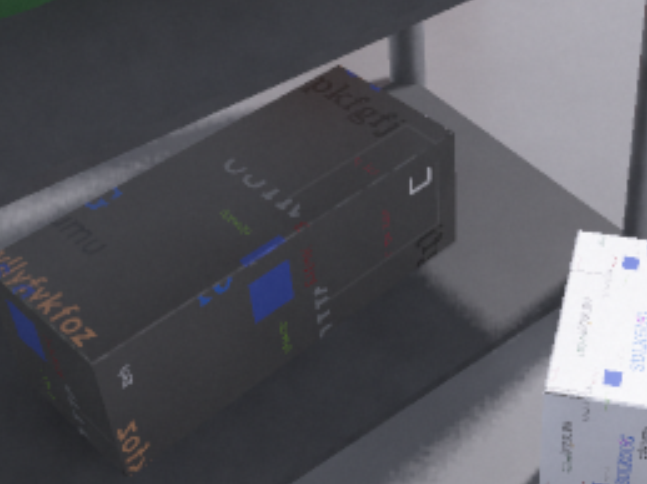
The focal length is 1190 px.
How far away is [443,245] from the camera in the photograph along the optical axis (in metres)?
0.572

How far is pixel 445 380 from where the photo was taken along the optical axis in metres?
0.522

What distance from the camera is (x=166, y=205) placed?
51.1cm

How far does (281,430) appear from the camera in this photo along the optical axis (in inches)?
19.95
